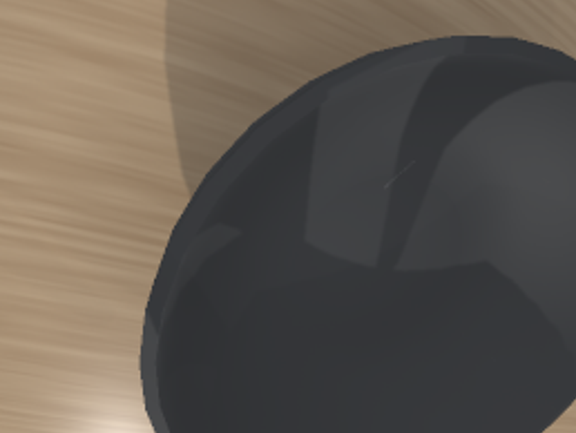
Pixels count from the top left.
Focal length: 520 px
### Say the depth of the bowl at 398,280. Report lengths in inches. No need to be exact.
Around 6 in.

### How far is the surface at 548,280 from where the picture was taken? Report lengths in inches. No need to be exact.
Close to 6 in.

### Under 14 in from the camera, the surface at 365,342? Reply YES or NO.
YES

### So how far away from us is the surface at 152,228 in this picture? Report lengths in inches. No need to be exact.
Roughly 5 in.

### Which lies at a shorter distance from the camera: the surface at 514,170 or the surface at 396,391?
The surface at 514,170.

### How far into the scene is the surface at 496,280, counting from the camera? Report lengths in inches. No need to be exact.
Depth: 6 in.

